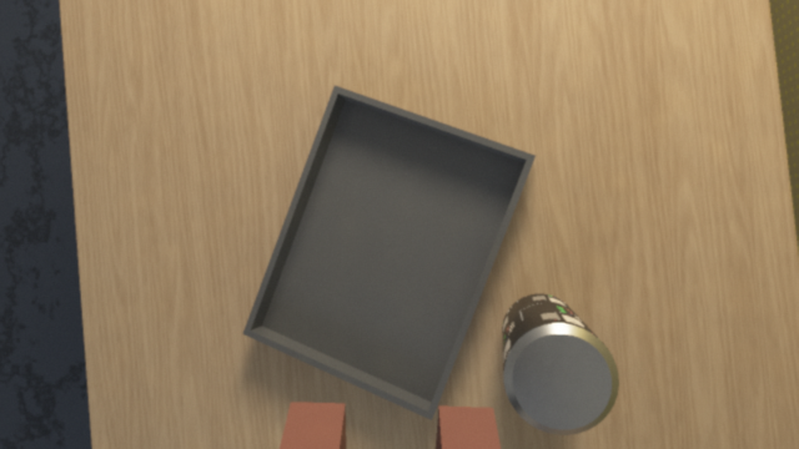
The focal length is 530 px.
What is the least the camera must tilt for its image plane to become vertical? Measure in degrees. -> 79
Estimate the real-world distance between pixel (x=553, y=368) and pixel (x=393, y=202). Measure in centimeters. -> 18.7
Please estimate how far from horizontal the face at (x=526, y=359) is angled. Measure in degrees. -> 1
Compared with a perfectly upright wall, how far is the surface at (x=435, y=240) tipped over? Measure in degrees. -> 90
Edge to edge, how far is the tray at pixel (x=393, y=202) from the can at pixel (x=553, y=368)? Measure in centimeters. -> 2.1
